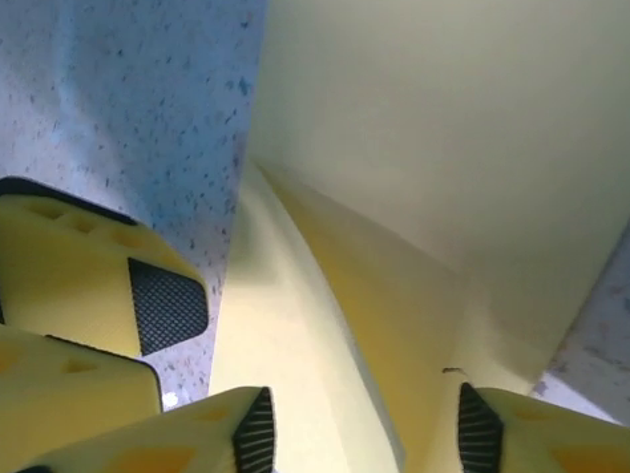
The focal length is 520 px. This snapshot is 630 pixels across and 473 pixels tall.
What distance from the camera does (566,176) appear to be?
88 millimetres

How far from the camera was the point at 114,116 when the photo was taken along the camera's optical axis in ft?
0.65

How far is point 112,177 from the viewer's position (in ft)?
0.69

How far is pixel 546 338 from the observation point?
0.320ft

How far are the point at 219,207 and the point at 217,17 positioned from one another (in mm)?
55

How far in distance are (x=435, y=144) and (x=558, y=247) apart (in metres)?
0.03

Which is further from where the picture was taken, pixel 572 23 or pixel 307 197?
pixel 307 197

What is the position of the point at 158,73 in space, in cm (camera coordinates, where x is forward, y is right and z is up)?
(17.1, -5.0, 5.3)

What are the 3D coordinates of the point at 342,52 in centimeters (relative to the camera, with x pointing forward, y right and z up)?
(11.7, 0.6, 4.2)

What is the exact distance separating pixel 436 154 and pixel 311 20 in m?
0.04

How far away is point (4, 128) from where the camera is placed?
0.931 ft

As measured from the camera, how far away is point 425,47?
10.2 centimetres

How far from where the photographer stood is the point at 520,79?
90mm

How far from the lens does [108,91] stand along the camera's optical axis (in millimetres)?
197

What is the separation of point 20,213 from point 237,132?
6.0 centimetres

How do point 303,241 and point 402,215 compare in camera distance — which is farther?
point 303,241

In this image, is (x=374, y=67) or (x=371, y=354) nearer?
(x=374, y=67)
